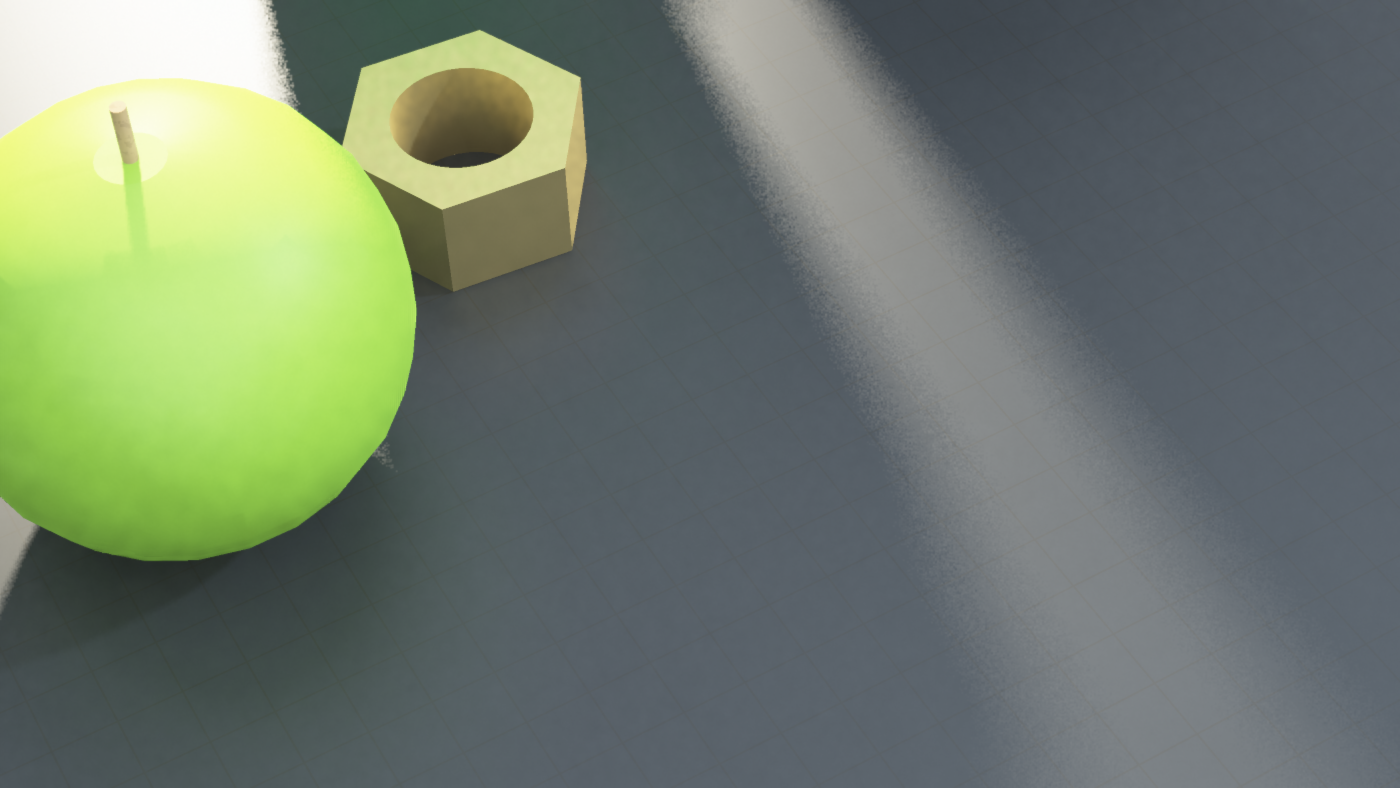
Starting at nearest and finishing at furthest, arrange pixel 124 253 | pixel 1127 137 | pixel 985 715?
pixel 124 253
pixel 985 715
pixel 1127 137

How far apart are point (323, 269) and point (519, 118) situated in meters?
0.093

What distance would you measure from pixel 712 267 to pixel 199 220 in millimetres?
111

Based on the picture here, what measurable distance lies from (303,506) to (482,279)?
0.074 m

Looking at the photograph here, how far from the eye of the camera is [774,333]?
18.04 inches

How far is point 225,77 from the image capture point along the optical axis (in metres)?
0.503

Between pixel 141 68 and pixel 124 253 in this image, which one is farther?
pixel 141 68

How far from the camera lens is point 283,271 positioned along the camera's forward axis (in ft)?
1.273

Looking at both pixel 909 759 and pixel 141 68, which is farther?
pixel 141 68

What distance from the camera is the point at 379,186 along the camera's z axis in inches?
18.01

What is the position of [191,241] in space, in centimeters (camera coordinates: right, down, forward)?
(-7.2, -2.2, 38.4)

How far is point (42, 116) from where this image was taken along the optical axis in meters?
0.405

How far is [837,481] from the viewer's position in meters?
0.437

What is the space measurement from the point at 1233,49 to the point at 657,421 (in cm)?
13.7

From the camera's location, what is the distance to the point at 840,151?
486mm

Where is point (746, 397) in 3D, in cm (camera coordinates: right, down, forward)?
(0.8, 0.1, 44.9)

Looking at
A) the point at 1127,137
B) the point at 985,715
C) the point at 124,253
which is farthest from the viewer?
the point at 1127,137

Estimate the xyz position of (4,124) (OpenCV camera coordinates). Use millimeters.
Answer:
(-127, -49, 496)

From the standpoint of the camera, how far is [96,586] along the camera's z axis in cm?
42.7

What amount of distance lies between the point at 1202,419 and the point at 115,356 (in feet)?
0.578

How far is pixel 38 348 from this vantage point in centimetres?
38.2

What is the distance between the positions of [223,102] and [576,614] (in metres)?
0.095

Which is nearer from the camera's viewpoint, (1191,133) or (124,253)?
(124,253)
